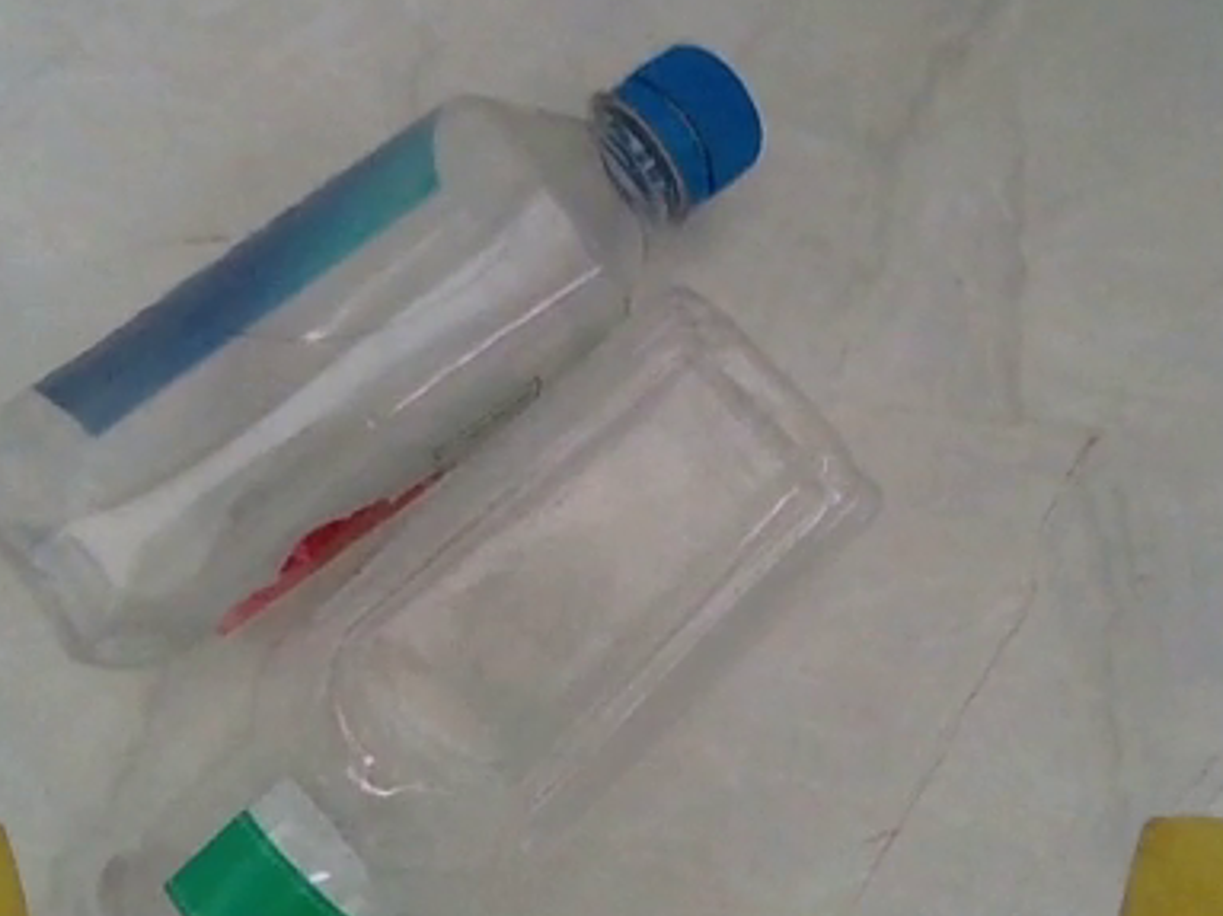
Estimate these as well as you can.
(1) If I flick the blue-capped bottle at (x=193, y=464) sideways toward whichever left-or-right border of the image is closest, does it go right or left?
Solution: left
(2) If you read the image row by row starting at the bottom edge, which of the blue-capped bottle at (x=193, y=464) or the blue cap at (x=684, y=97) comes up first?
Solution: the blue-capped bottle
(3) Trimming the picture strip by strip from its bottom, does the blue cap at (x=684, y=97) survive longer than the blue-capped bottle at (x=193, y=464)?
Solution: yes
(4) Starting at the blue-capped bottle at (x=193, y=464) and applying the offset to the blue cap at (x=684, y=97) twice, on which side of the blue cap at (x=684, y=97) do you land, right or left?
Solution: right
